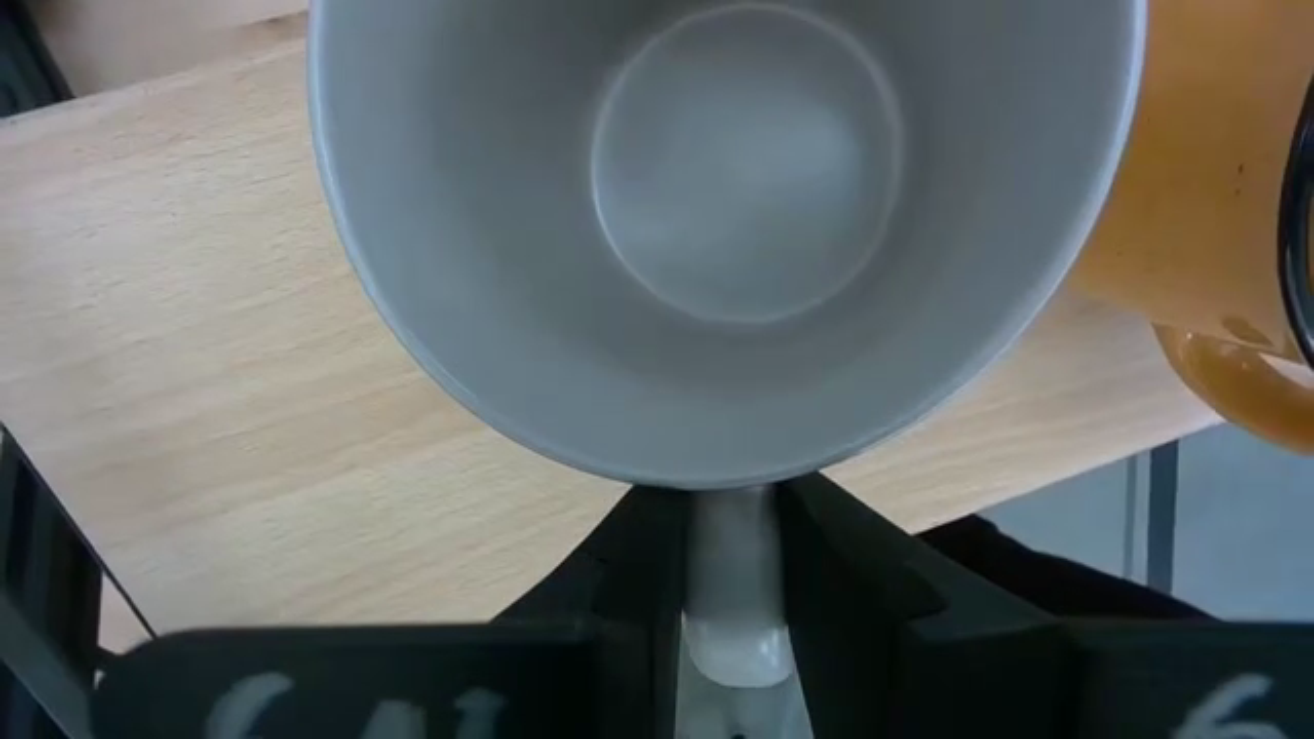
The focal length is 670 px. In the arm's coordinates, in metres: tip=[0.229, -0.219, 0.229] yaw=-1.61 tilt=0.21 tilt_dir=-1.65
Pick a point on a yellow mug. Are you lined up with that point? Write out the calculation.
Yellow mug: pixel (1222, 228)
Going straight down, the gripper lands at: (725, 492)
Error right in the image ≈ 0.099 m
Error up in the image ≈ 0.039 m
Image right, in the arm's axes = (cos(yaw), sin(yaw)) = (cos(-1.61), sin(-1.61)) = (-0.039, -0.999)
Image up, in the arm's axes = (-sin(yaw), cos(yaw)) = (0.999, -0.039)
Move = error right * image right + error up * image up = 0.099 * (-0.039, -0.999) + 0.039 * (0.999, -0.039) = (0.035, -0.100) m
New position = tip + move = (0.229, -0.219) + (0.035, -0.100) = (0.264, -0.319) m
Distance to move = sqrt(0.035^2 + (-0.100)^2) = 0.106 m
Lined up (within 0.02 m)? 0.106 >= 0.02, so no
